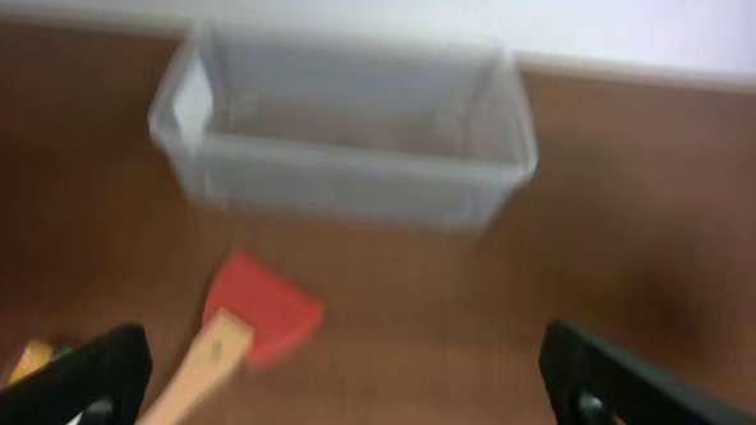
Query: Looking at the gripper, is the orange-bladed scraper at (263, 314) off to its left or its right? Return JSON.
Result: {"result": "left"}
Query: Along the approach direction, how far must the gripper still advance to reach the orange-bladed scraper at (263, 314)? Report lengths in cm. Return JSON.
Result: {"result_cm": 18.4}
